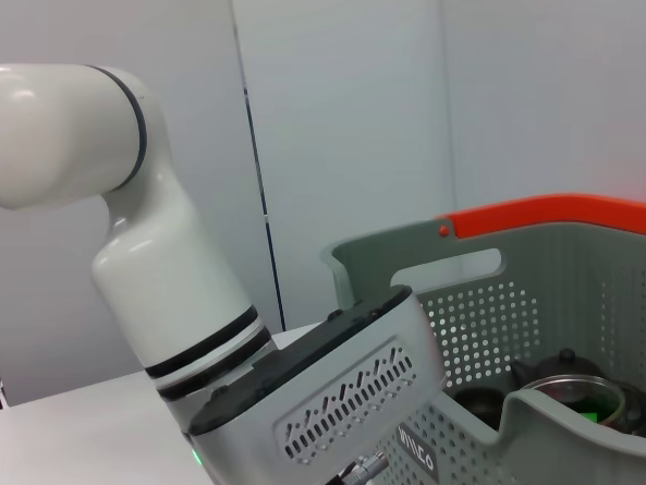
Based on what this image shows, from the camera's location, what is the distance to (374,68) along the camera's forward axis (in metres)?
0.892

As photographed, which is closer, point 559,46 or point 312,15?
point 559,46

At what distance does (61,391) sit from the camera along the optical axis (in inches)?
35.52

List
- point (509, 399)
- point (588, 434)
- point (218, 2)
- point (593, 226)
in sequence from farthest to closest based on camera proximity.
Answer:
point (218, 2)
point (593, 226)
point (509, 399)
point (588, 434)

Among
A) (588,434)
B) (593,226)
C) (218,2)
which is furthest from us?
(218,2)

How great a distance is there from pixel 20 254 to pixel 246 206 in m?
0.295

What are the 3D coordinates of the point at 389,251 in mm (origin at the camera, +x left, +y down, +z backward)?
(-56, 7, -556)

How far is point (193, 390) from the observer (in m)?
0.286

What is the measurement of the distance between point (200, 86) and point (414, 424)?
0.610 meters

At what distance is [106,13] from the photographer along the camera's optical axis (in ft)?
2.688

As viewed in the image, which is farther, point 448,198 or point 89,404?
point 448,198

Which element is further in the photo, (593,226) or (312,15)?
(312,15)

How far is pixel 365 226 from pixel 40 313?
0.455 meters

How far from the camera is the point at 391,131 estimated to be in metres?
0.920

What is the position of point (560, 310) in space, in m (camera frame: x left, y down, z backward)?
(-0.220, 0.063, -0.612)

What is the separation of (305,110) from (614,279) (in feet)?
1.590

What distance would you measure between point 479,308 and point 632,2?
0.291 m

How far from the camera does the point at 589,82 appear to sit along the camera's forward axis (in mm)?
629

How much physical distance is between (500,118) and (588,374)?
34.0cm

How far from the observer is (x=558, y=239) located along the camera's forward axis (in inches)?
23.30

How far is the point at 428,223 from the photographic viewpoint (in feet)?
1.872

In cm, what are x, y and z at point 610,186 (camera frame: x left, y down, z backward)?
(-27.3, -5.3, -62.8)

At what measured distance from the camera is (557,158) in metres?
0.696
